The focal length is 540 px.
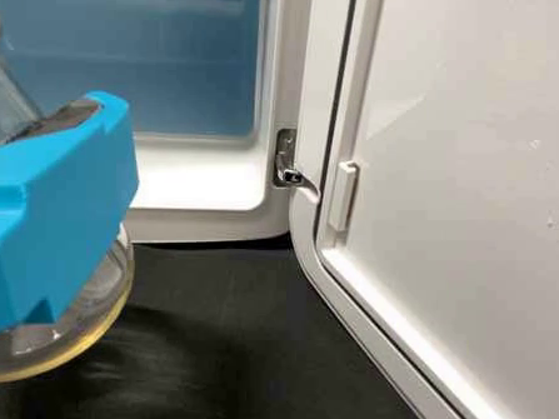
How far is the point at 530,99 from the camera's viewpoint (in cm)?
16.0

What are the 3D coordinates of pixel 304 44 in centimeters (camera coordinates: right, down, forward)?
(1.1, -7.5, 25.1)

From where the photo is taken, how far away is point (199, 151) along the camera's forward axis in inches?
13.83

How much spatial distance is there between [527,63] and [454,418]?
0.13m

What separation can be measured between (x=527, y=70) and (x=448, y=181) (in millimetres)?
47

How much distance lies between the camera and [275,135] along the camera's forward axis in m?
0.28

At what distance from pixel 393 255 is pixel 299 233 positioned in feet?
0.23

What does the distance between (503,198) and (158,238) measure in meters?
0.20

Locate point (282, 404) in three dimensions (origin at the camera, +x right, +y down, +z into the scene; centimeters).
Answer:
(0.1, 8.5, 23.5)

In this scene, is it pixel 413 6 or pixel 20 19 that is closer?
pixel 413 6

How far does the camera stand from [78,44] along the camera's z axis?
342 mm

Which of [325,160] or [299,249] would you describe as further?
[299,249]

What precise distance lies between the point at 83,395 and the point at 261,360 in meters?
0.08

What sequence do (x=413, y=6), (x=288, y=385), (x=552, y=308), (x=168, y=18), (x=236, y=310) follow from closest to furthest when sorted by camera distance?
(x=552, y=308)
(x=413, y=6)
(x=288, y=385)
(x=236, y=310)
(x=168, y=18)

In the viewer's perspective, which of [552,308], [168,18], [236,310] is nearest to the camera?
[552,308]

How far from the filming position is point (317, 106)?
0.25 m

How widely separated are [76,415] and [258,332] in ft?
0.29

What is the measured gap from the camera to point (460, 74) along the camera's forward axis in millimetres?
180

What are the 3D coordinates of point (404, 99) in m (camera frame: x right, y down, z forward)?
(0.046, -0.041, 0.205)

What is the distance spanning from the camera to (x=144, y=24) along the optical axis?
0.34 metres

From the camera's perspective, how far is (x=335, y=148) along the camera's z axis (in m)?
0.24

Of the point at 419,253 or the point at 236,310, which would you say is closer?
the point at 419,253

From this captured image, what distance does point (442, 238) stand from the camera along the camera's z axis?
20.3 centimetres
